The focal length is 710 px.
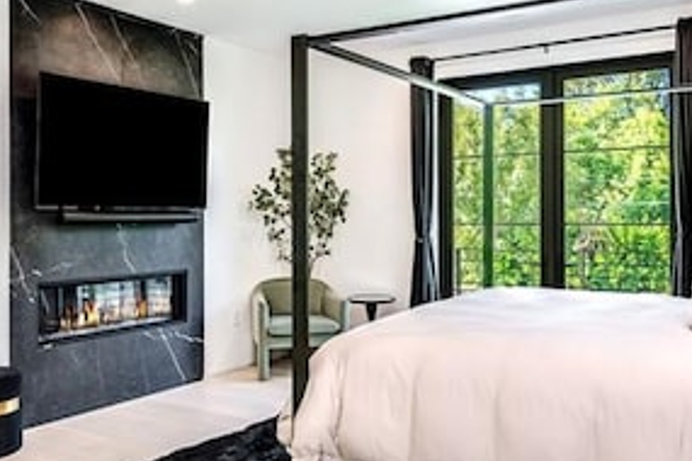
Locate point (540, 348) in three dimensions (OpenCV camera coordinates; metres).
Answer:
(0.62, 0.38, 2.30)

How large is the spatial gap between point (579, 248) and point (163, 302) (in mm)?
3080

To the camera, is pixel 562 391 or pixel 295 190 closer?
pixel 562 391

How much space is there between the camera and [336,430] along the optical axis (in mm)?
2545

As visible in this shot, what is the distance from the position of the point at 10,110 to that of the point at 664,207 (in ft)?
13.9

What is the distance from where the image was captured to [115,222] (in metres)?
4.83

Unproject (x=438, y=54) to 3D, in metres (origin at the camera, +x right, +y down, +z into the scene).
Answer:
(0.74, -1.41, 5.76)

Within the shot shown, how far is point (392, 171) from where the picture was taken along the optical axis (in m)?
5.97

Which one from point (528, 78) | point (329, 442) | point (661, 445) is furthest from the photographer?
point (528, 78)

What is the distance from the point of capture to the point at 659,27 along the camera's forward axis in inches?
191

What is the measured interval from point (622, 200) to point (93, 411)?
3.88 meters

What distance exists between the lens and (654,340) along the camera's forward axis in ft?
7.59

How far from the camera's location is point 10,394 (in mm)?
3732

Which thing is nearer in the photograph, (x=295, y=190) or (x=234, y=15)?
(x=295, y=190)

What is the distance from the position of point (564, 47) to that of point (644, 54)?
1.80 ft

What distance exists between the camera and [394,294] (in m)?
5.94

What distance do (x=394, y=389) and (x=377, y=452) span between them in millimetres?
224

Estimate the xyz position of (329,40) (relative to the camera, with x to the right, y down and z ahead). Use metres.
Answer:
(-0.07, -0.75, 2.84)

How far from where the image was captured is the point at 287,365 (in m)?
6.05

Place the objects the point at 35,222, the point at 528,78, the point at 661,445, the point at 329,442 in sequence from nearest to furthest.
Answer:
the point at 661,445
the point at 329,442
the point at 35,222
the point at 528,78

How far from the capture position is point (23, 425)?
4114 mm

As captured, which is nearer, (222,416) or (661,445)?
(661,445)

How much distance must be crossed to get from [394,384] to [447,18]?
1.30 metres
